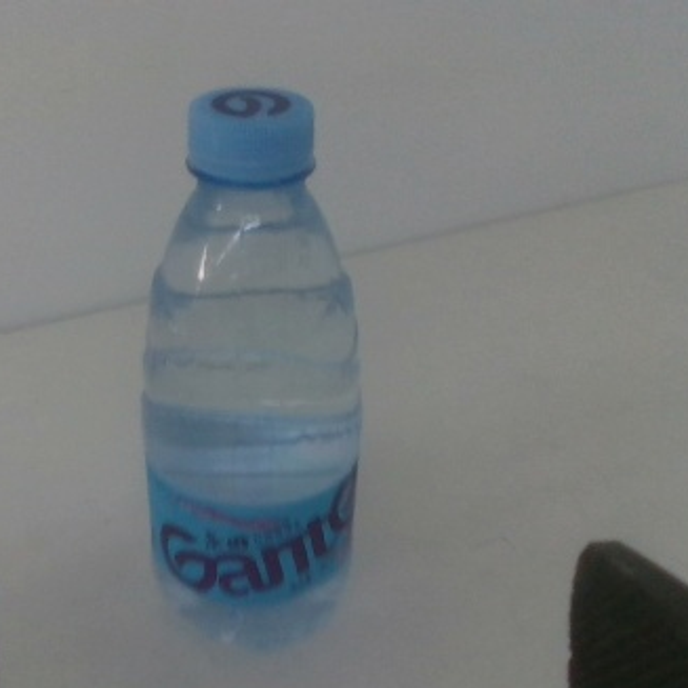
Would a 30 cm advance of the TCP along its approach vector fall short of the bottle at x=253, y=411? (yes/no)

no

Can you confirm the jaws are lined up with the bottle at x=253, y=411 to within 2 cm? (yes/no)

no

